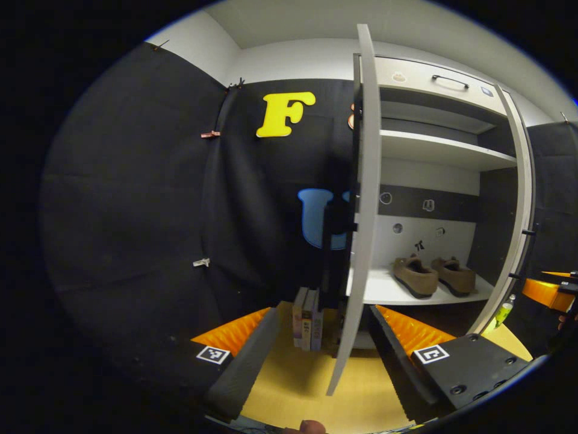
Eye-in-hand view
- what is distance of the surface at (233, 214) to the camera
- 0.992m.
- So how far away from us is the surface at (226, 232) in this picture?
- 0.978m.
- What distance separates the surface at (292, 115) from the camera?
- 0.933m.
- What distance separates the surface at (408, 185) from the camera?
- 0.592m.
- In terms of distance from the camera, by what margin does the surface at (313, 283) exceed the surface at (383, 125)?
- 0.391m.
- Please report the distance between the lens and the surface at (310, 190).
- 0.938m.
